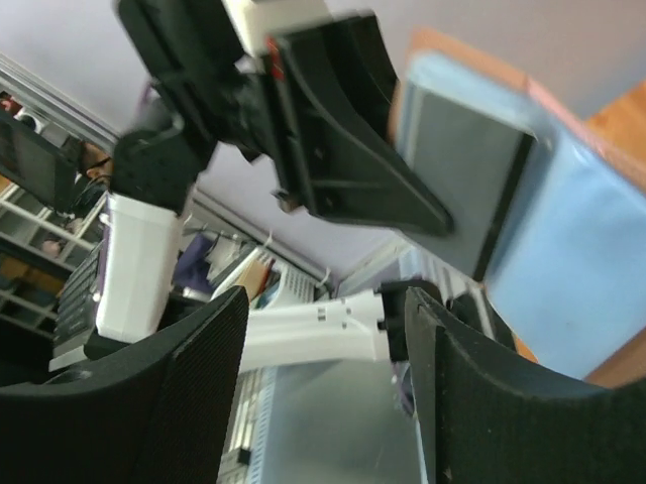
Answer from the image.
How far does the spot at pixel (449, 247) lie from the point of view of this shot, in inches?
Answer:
It's about 8.4 inches away.
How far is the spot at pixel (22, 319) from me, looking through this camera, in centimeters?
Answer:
Maybe 402.7 centimeters.
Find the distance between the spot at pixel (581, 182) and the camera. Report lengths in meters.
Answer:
It's about 0.149 meters away.
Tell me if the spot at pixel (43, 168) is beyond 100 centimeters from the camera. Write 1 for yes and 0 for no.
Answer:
0
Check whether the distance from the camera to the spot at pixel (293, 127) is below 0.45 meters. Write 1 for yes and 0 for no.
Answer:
1
